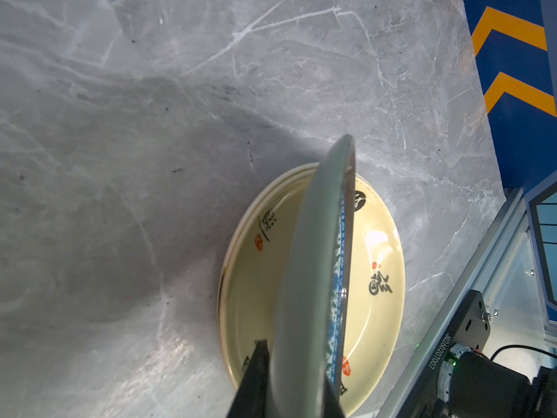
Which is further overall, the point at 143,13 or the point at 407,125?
the point at 407,125

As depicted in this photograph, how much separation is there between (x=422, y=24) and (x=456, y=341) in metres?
0.32

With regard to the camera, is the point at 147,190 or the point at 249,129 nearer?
the point at 147,190

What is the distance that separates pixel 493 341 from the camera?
1.155 ft

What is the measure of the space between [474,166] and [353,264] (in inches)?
9.74

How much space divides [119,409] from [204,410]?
0.145 ft

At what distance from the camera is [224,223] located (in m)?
0.15

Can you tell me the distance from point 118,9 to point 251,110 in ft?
0.25

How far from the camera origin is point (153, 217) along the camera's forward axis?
0.13 meters

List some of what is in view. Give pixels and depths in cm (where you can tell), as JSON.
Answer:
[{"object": "green patterned plate", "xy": [308, 261]}, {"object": "cream plate", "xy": [373, 300], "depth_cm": 20.2}]

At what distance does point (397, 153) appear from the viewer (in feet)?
0.77

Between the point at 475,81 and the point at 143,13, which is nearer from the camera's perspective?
the point at 143,13

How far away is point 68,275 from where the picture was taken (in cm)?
11.6

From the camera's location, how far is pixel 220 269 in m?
0.15

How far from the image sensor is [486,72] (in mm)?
369

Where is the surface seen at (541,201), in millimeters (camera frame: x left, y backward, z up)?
(-422, -398, 11)

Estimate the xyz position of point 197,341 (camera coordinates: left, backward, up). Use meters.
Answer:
(0.045, -0.145, -0.069)

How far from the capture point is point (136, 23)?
0.420ft
